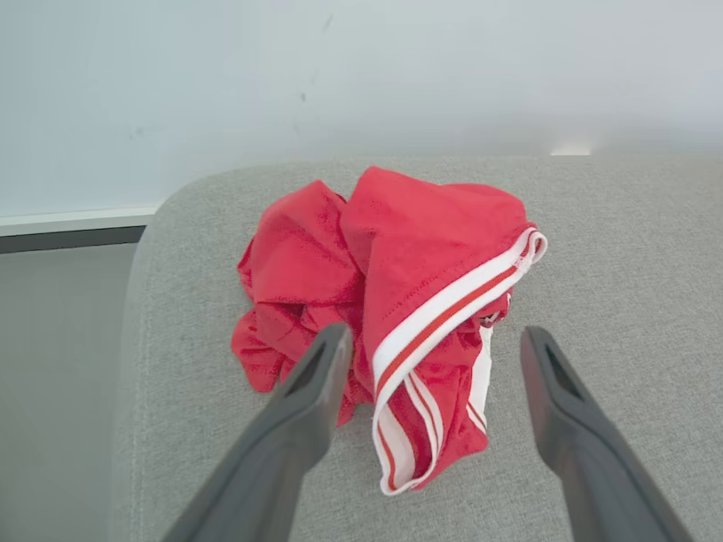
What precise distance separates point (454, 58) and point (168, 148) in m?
0.366

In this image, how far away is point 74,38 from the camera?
0.484 metres

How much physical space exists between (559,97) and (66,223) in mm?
698

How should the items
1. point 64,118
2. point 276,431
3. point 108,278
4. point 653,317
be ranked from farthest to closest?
point 108,278, point 64,118, point 653,317, point 276,431

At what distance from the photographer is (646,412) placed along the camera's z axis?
229mm

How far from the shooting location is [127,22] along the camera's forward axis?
1.556 feet

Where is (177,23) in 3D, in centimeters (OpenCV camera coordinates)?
(-17.7, -24.2, 47.6)

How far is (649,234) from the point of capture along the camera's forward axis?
0.311 meters

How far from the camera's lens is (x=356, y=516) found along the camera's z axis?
0.715 ft

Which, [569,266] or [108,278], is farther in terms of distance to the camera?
[108,278]

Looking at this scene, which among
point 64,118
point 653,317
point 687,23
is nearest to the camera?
point 653,317

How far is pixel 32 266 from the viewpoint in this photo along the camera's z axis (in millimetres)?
721

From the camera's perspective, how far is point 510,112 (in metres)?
0.565

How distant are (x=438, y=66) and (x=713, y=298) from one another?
1.277 feet

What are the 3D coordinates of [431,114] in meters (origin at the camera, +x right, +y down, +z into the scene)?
(0.091, -0.201, 0.568)

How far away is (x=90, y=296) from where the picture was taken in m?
0.700

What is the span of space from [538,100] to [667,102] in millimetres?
188

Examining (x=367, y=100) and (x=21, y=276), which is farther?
(x=21, y=276)

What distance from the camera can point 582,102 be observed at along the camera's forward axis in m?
0.551

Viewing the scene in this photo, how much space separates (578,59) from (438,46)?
0.175m

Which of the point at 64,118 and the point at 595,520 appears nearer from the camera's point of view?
the point at 595,520

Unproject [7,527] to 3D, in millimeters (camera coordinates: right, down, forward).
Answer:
(-376, 273, 486)

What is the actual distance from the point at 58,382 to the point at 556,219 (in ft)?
2.144
